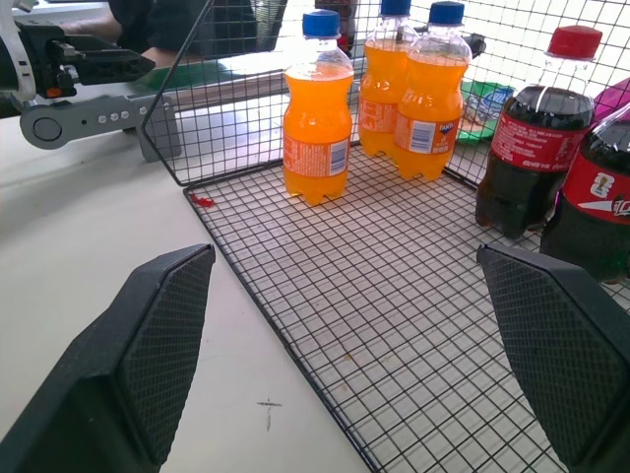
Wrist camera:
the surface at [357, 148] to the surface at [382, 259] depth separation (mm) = 156
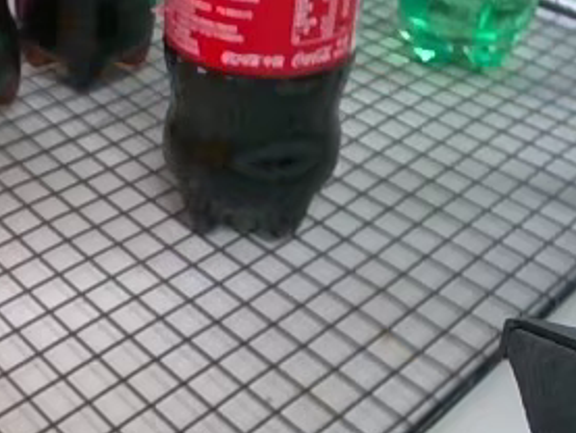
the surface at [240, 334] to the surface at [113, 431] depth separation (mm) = 36
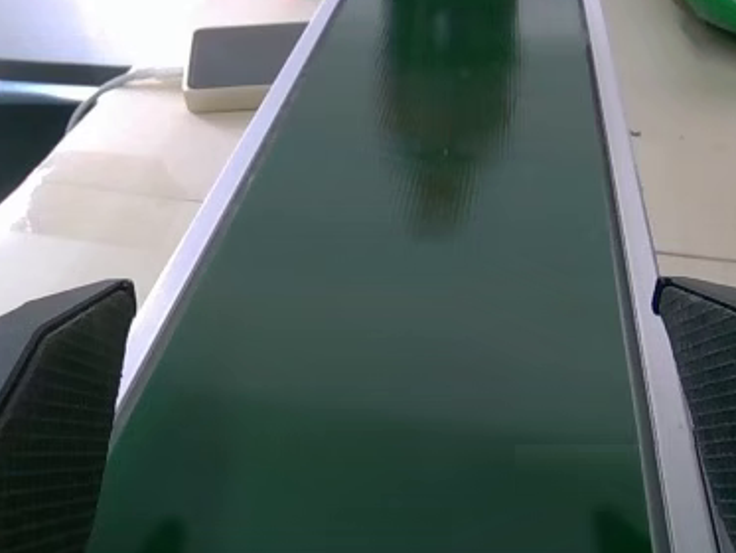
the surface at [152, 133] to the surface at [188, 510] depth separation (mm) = 250
